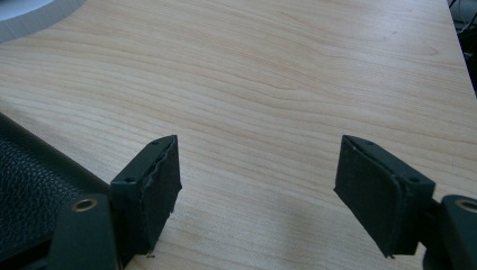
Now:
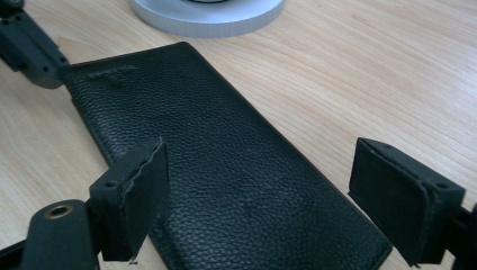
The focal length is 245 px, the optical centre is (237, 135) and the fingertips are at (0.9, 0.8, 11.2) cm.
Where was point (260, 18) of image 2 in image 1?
[49, 9]
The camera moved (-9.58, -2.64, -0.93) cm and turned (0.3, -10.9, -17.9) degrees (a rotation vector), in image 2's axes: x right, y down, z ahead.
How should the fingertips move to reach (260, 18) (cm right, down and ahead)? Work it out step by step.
Match in image 1: (49, 9)
Lens distortion: small
With the camera's turn undone = (49, 9) rotated by (-0.3, 10.9, 17.9) degrees = (155, -17)
Shift in x = 155 − 260 = -105 px
Pixels from centre = 155 − 237 = -82 px
Depth = (focal length × move right − pixels from centre × move ahead) / shift = (245 × (-9.58) − (-82) × (-0.93)) / (-105) = (-2347.1 − 76.26) / (-105) = -2423.36 / (-105) = 23.1 cm
Right of the camera = (x − centre x) × depth / focal length = (260 − 237) × 23.1 / 245 = 2.2 cm
Down from the camera = (y − centre y) × depth / focal length = (18 − 135) × 23.1 / 245 = -11.0 cm
Offset = (right, down, depth) − fingertips = (2.2, -11.0, 23.1) − (0.9, 0.8, 11.2) = (1.3, -11.8, 11.9) cm
Between the fingers? no
